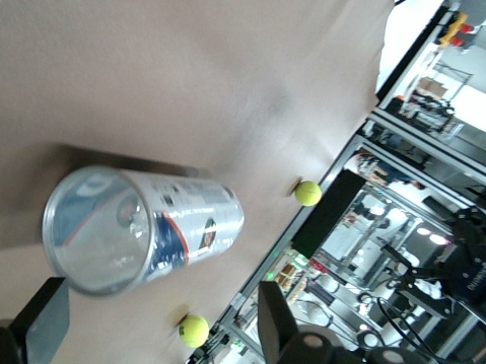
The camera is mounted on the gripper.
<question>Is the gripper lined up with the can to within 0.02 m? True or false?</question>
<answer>False.</answer>
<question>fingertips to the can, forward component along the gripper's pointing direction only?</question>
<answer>0.069 m.</answer>
